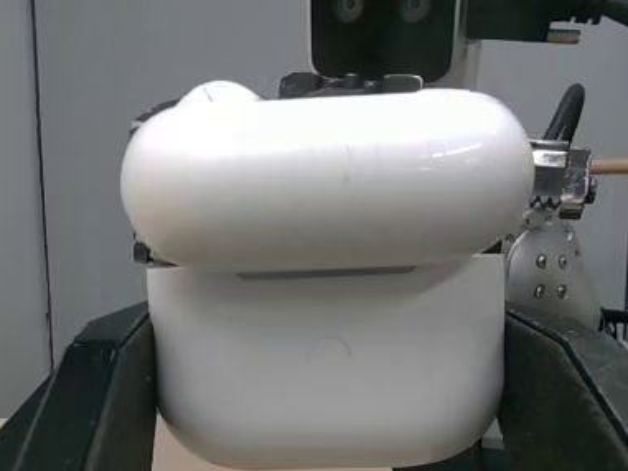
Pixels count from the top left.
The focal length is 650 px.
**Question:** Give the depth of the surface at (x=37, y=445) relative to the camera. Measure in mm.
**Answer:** Roughly 61 millimetres from the viewpoint.

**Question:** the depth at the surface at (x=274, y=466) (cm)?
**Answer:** I'd say 8.5 centimetres.

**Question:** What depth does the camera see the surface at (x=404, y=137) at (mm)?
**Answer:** 76 millimetres, roughly.

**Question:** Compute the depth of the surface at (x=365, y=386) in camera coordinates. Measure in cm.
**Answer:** Its depth is about 8.8 centimetres.

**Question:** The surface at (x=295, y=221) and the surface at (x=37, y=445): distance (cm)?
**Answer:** approx 3.7 centimetres

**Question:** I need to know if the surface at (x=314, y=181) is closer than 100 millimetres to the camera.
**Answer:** Yes.

